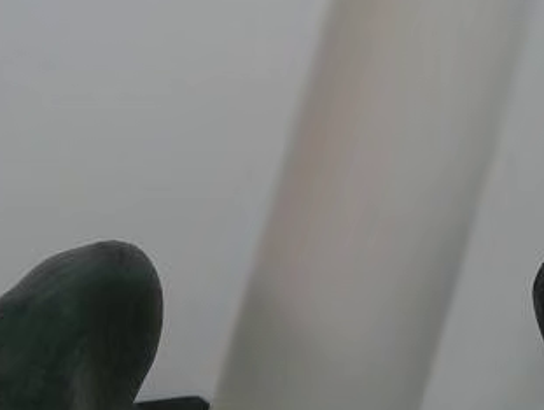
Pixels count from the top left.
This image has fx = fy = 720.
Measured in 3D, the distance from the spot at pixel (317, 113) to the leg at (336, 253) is 0.022 m.
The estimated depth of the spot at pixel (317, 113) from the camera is 0.106 m.
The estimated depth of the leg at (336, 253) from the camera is 0.099 m.
